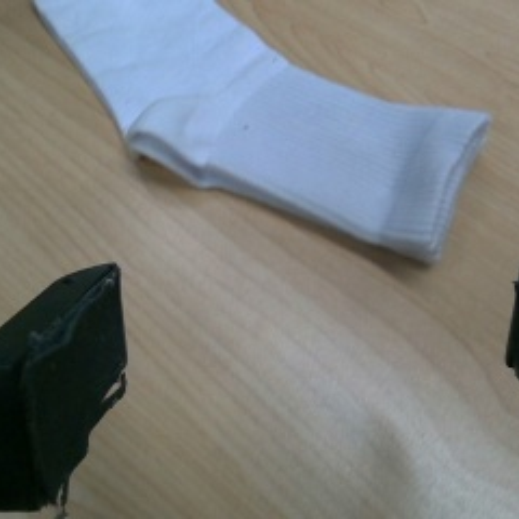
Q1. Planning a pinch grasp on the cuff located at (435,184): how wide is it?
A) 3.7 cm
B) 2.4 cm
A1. B

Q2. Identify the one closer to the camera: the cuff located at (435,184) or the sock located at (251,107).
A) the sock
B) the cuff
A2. B

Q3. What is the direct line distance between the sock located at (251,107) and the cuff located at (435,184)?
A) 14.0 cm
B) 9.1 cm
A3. B

